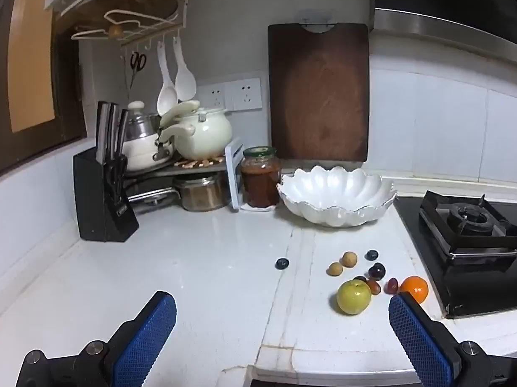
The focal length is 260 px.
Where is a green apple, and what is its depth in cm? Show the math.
Position in the image: (353, 295)
Edge pixels: (341, 309), (366, 283)
Size in the image = √((366 - 341)² + (309 - 283)²) = 36 px
Real size ≈ 4.8 cm
Distance = focal length · real size / size in the image = 260 · 4.8 / 36 = 34.7 cm
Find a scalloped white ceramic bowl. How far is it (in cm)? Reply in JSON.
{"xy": [338, 198], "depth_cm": 67.3}
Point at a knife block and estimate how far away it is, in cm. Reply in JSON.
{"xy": [104, 219], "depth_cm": 50.0}
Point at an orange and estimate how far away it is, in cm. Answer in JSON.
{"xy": [414, 285], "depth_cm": 32.7}
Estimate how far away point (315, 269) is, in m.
0.432
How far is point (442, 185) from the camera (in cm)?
68.0
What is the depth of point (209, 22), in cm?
56.7
